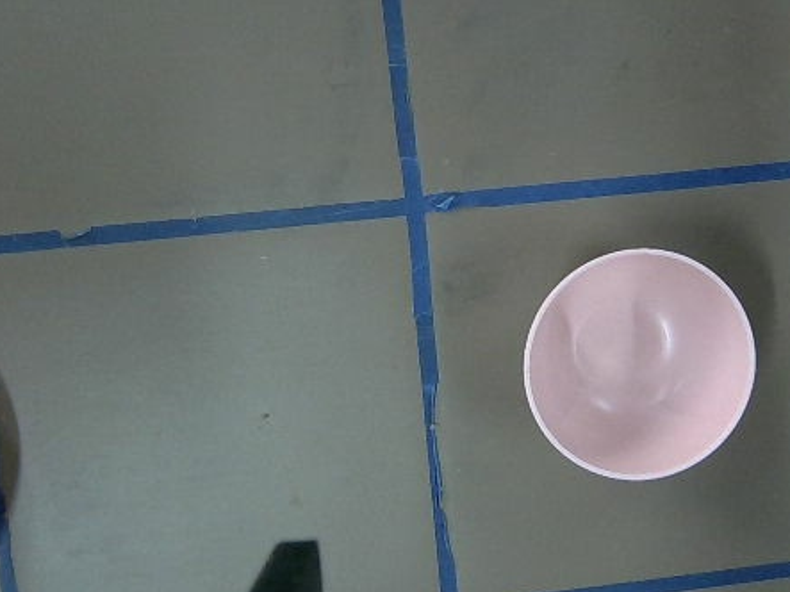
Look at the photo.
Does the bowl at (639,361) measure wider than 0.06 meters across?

Yes.

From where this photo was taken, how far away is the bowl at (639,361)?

The bowl at (639,361) sits 18.4 inches from the camera.

